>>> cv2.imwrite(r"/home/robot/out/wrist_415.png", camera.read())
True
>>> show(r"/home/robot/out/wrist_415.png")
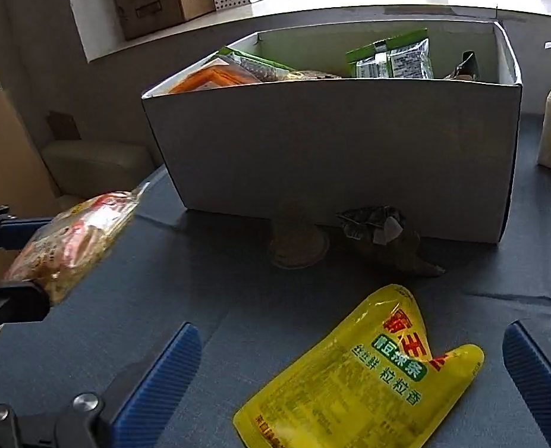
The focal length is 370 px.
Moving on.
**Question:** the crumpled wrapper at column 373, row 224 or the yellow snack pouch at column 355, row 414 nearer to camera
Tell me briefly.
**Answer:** The yellow snack pouch is closer.

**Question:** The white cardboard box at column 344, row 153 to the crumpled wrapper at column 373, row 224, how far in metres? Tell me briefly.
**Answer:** 0.051 metres

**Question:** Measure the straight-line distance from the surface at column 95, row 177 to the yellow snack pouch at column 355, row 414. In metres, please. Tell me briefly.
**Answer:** Roughly 0.989 metres in a straight line.

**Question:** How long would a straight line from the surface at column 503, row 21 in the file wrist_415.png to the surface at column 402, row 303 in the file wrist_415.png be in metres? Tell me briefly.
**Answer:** 0.358 metres or so.

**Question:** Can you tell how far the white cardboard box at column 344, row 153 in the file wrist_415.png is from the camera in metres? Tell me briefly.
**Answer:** Roughly 0.236 metres.

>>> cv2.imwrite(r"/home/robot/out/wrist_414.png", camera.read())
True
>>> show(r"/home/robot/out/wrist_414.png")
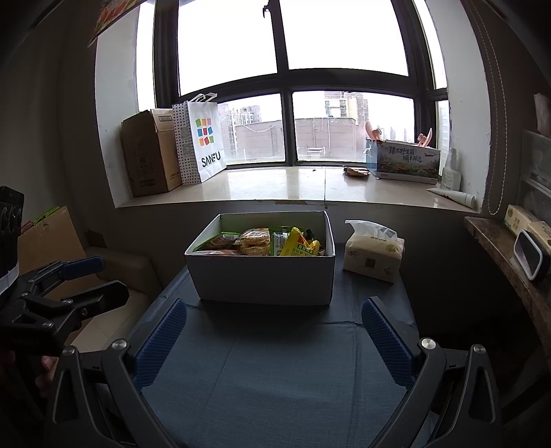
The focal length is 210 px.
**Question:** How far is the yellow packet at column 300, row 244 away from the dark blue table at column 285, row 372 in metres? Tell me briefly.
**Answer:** Around 0.249 metres, point to point.

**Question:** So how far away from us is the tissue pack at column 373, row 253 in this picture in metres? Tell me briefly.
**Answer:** The tissue pack at column 373, row 253 sits about 0.432 metres away.

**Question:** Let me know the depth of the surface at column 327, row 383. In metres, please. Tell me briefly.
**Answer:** It's about 0.261 metres away.

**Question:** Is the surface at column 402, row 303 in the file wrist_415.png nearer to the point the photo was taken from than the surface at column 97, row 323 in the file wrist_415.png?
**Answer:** yep

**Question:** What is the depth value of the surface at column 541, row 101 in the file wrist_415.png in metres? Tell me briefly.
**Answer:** Approximately 0.344 metres.

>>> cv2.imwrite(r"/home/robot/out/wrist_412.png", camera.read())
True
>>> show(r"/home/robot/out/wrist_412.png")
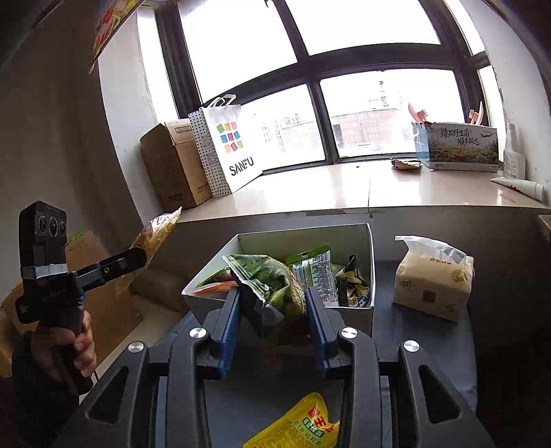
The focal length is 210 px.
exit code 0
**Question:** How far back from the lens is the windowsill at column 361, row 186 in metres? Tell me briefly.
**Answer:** The depth is 0.525 metres.

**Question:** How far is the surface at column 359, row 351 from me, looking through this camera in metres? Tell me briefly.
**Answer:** The surface at column 359, row 351 sits about 0.065 metres away.

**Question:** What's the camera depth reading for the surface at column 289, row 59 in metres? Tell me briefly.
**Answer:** Looks like 0.741 metres.

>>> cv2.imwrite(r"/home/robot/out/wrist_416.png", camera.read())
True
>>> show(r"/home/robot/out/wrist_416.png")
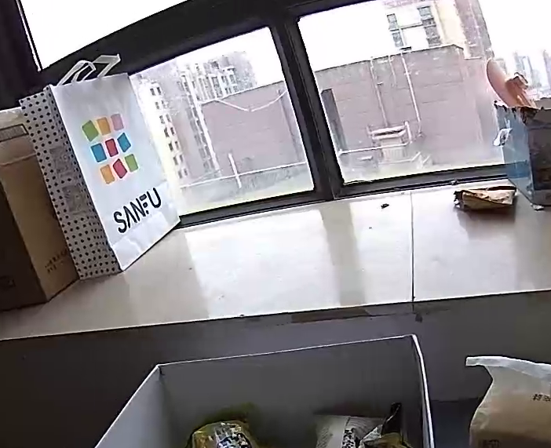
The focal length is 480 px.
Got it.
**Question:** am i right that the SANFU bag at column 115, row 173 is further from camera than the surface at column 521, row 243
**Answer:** yep

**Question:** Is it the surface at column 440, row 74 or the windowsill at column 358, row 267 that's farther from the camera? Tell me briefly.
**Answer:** The surface at column 440, row 74 is further away.

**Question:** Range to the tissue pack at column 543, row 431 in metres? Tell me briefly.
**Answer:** Around 0.335 metres.

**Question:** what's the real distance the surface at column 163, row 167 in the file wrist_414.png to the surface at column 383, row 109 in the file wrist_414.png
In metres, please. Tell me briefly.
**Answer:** My estimate is 1.110 metres.

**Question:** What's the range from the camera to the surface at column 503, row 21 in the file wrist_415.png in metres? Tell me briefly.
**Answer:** I'd estimate 0.314 metres.

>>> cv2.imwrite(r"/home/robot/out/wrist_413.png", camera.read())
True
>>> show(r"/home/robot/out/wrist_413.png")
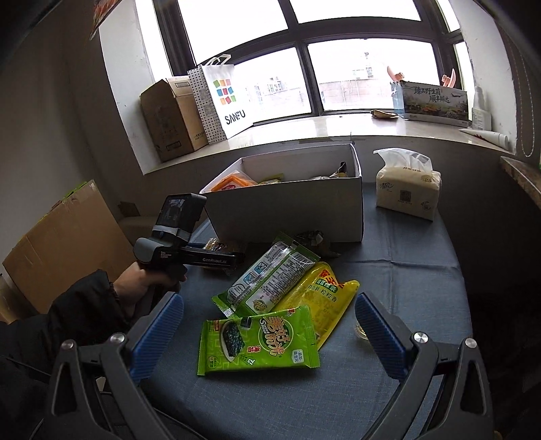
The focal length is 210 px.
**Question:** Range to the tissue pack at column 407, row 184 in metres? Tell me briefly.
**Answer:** Around 0.321 metres.

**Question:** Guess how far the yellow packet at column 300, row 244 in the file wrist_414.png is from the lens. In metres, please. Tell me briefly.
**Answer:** Somewhere near 0.432 metres.

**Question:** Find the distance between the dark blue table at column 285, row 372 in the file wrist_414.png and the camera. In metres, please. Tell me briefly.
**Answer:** I'd say 0.288 metres.

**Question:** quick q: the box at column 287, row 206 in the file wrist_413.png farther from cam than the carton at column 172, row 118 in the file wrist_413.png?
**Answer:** nope

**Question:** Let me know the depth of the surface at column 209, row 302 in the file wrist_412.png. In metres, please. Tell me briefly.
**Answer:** The camera is 0.298 metres from the surface at column 209, row 302 in the file wrist_412.png.

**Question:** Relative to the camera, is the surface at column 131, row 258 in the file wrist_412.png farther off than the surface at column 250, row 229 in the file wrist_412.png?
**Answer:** nope

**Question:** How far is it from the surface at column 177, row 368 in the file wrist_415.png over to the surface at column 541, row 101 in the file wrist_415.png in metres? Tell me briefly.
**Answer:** Approximately 0.470 metres.

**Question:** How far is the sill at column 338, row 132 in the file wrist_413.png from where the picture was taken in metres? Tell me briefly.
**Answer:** 0.506 metres or so.

